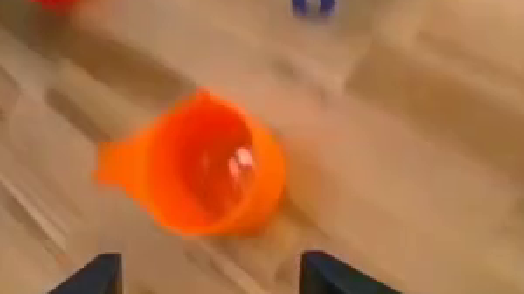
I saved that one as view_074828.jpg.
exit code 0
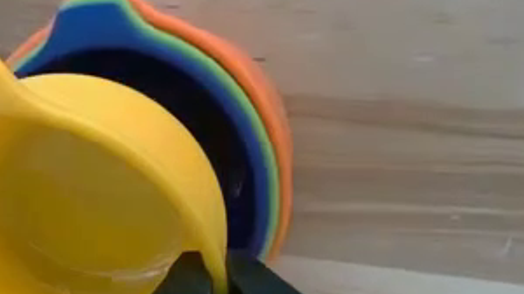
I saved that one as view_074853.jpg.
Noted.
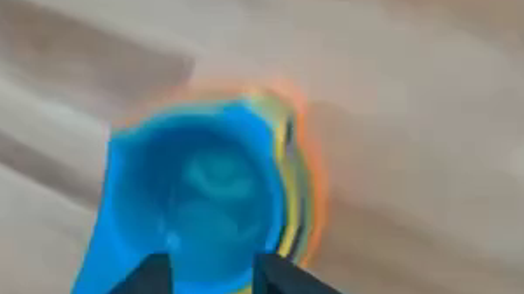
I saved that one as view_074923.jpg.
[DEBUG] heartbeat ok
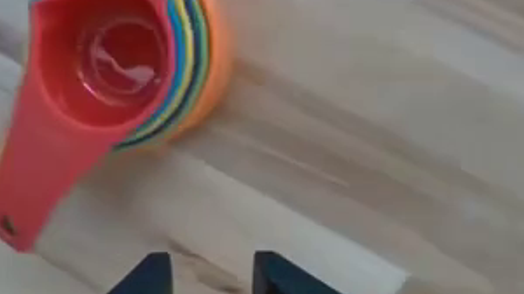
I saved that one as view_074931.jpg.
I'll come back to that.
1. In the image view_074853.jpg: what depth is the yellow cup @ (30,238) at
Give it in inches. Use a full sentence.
The camera sees the yellow cup @ (30,238) at a depth of 5.2 inches.
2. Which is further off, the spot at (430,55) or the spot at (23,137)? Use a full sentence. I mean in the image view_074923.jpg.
For the spot at (430,55) versus the spot at (23,137), the deeper object is the spot at (23,137).
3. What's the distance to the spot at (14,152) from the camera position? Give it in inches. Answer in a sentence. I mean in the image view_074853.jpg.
The camera's distance to the spot at (14,152) comes out to 4.9 inches.
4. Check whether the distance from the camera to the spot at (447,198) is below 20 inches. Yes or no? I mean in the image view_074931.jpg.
Yes
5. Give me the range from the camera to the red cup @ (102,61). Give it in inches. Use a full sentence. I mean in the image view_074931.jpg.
The camera sees the red cup @ (102,61) at a depth of 9.2 inches.
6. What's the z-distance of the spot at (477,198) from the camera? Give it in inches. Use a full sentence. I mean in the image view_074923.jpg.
From where the picture was taken, the spot at (477,198) is about 9.6 inches away.
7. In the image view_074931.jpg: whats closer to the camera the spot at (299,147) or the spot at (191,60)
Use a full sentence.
Of the spot at (299,147) and the spot at (191,60), the shallower in depth is the spot at (191,60).
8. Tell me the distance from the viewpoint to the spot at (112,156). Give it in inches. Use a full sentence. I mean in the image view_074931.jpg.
The distance between the lens and the spot at (112,156) is 11.5 inches.
